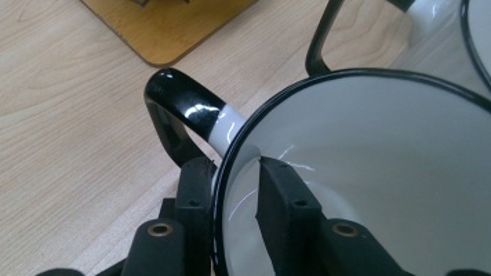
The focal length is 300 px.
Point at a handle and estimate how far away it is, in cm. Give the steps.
Position in the image: (184, 105)
Endpoints: (145, 93), (226, 150)
Size in pixels = √((226 − 145)² + (150 − 93)²) = 99 px
Actual size ≈ 2.8 cm
Depth = focal length × actual size / size in pixels = 300 × 2.8 / 99 = 8.5 cm
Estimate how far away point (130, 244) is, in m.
0.159
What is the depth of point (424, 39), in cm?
10.5
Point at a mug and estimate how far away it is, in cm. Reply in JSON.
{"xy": [448, 53], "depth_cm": 9.2}
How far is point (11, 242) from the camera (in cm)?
15.8
